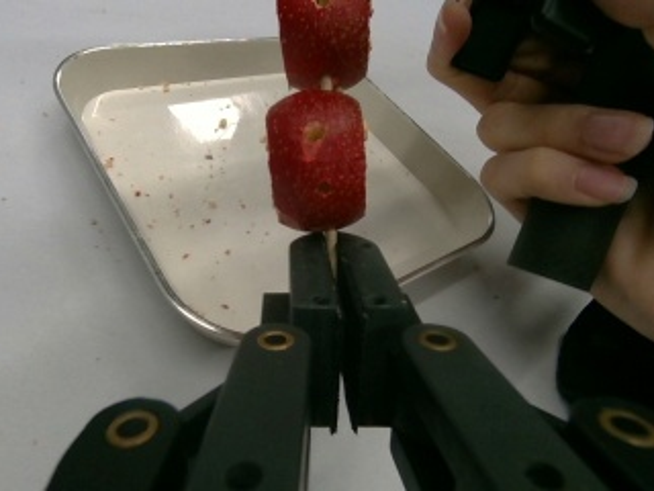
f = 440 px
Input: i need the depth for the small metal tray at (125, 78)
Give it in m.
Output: 0.189 m
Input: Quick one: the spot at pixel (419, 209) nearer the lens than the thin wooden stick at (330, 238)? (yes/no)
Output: no
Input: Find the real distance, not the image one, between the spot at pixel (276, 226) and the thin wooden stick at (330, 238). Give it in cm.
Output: 7.5 cm
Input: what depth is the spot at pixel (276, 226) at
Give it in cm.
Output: 17.0 cm
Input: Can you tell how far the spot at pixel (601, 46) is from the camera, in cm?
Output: 13.5 cm
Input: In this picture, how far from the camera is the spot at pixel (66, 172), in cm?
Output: 15.5 cm
